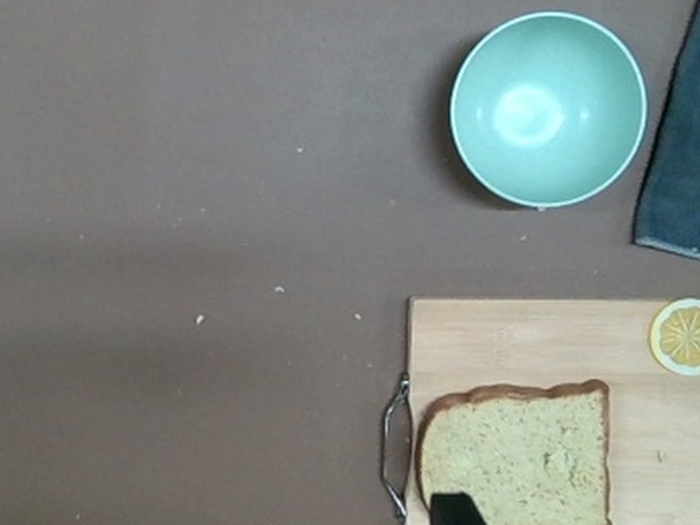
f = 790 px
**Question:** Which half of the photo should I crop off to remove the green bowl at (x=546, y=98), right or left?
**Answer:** right

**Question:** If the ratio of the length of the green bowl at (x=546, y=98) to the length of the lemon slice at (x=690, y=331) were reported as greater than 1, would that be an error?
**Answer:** no

